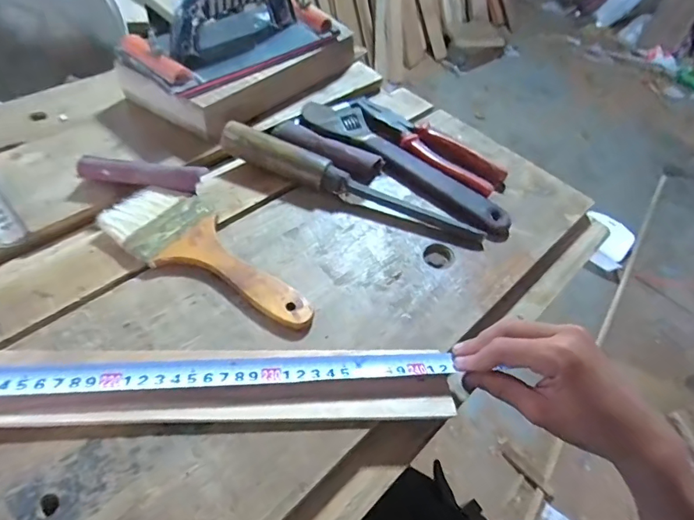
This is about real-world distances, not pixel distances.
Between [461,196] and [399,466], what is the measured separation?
24.7 cm

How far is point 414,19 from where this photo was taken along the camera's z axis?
212.9 cm

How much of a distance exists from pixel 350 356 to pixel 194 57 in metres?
0.340

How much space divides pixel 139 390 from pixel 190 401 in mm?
32

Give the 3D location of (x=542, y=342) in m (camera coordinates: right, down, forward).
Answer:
(0.119, 0.050, 0.269)

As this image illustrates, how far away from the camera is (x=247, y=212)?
1.292 feet

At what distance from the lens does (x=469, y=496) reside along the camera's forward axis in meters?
1.072

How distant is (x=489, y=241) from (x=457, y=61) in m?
2.139

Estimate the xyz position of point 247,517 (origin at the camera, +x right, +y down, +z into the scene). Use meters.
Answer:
(-0.056, 0.145, 0.251)

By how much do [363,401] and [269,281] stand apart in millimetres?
114

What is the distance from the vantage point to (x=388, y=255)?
381 millimetres

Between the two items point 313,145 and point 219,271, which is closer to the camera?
point 219,271

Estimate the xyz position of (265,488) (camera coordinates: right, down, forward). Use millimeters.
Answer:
(-48, 134, 260)

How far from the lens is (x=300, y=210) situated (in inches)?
15.82

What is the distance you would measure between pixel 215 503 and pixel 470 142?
420 mm

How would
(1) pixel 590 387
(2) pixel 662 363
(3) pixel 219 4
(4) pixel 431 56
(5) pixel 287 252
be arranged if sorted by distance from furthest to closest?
(4) pixel 431 56 > (2) pixel 662 363 > (3) pixel 219 4 > (5) pixel 287 252 > (1) pixel 590 387

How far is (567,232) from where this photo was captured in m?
0.427

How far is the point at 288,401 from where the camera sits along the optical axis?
0.943 ft

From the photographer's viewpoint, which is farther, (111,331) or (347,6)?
(347,6)

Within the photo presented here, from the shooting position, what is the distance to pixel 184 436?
27.3cm

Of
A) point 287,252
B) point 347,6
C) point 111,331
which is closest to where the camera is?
point 111,331

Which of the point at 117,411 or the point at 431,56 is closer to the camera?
the point at 117,411

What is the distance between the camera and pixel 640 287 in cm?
150.4
